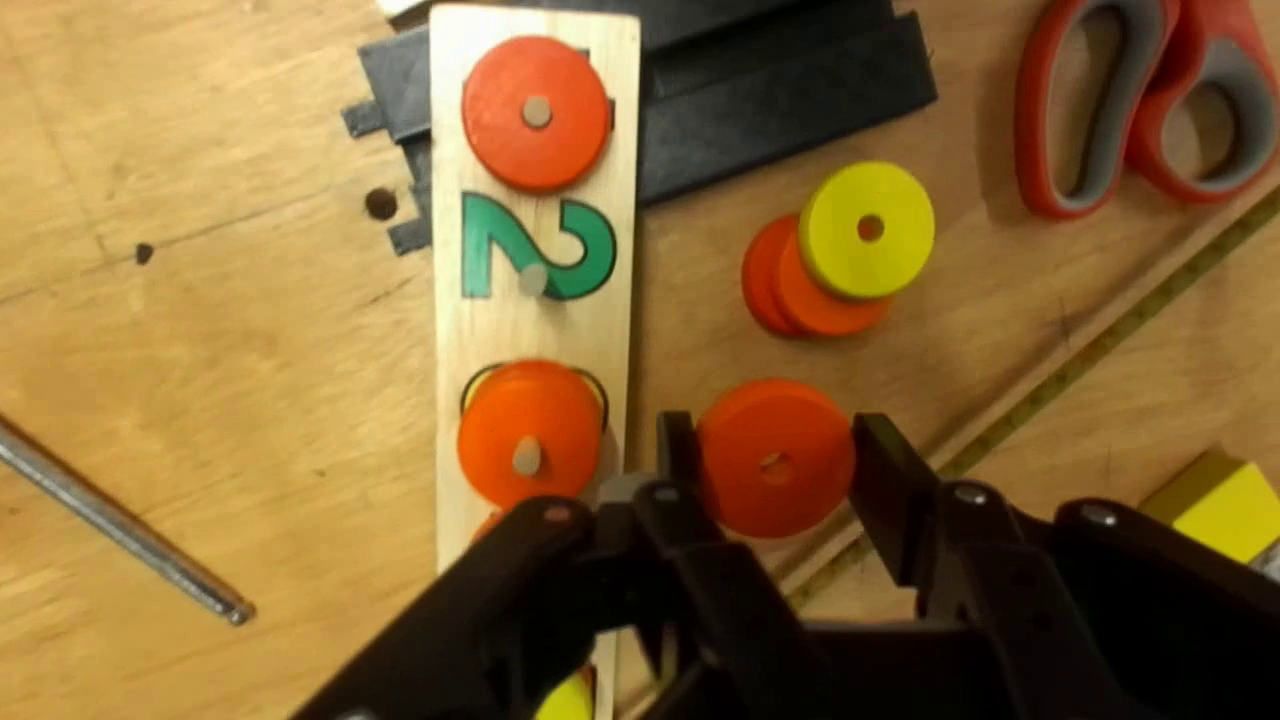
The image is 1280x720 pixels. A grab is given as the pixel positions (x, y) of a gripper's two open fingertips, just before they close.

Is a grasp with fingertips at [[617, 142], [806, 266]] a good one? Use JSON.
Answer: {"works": false, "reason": "finger_hits_object"}

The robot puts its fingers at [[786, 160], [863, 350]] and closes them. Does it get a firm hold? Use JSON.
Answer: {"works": true}

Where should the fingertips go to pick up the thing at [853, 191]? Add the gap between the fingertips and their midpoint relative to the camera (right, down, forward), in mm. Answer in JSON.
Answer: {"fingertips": [[733, 207], [909, 302]], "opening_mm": 62, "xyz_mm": [54, -33, 222]}

